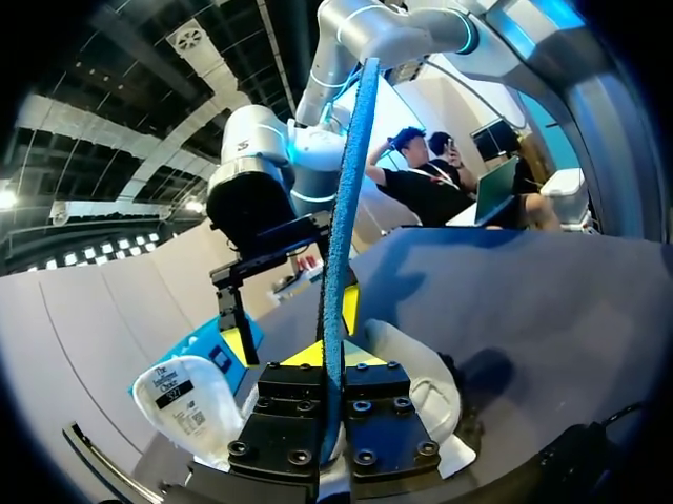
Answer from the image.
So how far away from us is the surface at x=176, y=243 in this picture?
I'd estimate 2140 millimeters.
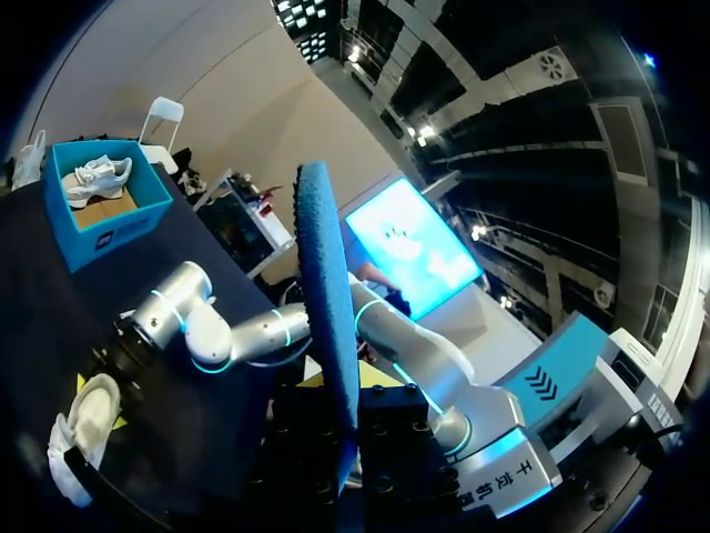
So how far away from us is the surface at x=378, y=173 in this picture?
I'd estimate 2097 millimeters.
